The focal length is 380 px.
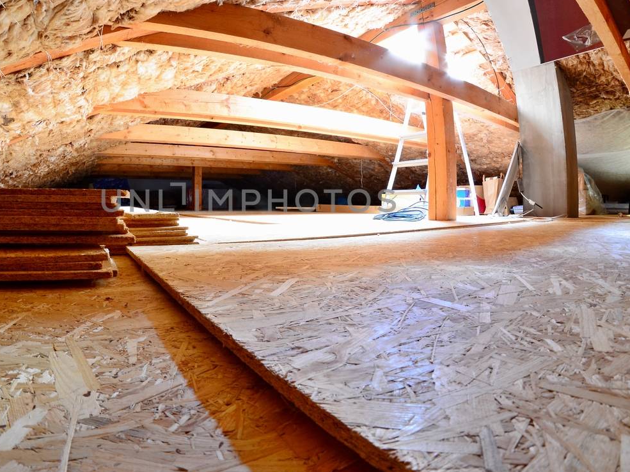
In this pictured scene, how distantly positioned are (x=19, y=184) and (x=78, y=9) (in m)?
5.08

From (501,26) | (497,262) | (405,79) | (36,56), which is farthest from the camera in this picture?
(405,79)

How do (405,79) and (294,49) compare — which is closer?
(294,49)

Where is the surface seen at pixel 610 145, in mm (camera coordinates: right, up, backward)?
(3949, 1319, -5969)

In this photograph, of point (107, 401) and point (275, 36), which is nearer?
point (107, 401)

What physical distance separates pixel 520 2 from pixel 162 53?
2.49 meters

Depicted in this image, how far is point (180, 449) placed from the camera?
53cm

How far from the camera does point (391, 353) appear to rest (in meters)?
0.73

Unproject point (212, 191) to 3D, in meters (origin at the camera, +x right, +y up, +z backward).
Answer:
(-2.77, 1.20, -9.49)

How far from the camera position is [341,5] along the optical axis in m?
2.99

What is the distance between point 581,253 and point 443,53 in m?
2.86

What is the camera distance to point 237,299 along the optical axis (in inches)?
39.7

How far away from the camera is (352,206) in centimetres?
757

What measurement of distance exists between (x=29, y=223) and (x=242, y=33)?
1.63 meters

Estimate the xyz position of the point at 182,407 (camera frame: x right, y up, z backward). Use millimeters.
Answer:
(-225, -279, -621)

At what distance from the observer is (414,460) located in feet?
1.51

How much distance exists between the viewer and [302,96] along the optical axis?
6.23 meters

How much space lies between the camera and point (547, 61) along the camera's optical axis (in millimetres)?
3013

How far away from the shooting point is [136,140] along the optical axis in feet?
16.6

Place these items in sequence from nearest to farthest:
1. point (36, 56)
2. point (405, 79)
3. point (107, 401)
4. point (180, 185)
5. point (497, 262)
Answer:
point (107, 401) → point (497, 262) → point (36, 56) → point (405, 79) → point (180, 185)

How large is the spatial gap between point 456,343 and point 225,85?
4444 millimetres

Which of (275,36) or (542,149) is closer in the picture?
(275,36)

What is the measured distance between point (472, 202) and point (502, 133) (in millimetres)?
1535
